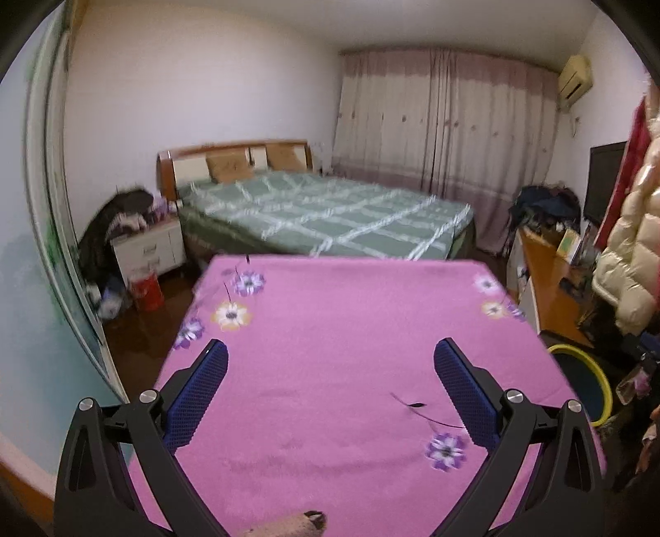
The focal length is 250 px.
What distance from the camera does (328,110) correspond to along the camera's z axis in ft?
9.979

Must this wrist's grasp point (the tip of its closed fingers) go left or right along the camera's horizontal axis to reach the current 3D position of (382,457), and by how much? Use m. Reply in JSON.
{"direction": "right", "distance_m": 0.053}

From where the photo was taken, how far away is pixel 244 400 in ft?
0.807

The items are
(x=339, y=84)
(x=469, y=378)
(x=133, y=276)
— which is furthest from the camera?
(x=339, y=84)

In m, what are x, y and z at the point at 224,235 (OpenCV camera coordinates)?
(-0.582, -0.212, 1.344)

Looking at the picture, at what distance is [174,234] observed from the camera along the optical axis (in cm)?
166.8

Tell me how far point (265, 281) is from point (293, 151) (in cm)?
265.8

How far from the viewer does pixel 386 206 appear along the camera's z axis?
1736mm

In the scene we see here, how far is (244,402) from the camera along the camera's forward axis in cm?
24.2

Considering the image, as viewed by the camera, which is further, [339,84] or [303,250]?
[339,84]

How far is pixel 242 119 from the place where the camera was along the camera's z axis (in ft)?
7.097

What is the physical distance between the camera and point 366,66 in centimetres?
258.8

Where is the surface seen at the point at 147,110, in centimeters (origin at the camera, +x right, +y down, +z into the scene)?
(-148.8, -134.5, 136.5)

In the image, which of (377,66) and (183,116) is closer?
(183,116)

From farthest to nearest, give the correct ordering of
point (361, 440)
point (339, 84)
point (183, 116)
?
point (339, 84)
point (183, 116)
point (361, 440)

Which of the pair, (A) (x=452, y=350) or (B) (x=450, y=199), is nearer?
(A) (x=452, y=350)

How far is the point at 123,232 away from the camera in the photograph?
1325 millimetres

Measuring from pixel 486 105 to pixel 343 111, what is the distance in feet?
6.401

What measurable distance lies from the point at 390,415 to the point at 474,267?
0.431 meters

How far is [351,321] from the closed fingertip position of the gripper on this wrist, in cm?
25.0

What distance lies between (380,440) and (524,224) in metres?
2.336

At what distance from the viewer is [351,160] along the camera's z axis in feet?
10.826

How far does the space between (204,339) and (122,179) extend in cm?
204.9

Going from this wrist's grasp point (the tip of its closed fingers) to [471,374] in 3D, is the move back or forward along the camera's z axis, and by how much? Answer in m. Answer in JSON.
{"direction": "back", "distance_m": 0.054}

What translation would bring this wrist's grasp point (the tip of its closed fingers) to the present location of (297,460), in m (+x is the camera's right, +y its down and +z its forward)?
(-0.027, 0.139, 0.058)

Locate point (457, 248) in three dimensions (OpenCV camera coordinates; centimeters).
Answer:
(73.8, -14.2, 130.1)

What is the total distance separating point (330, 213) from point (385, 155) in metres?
2.015
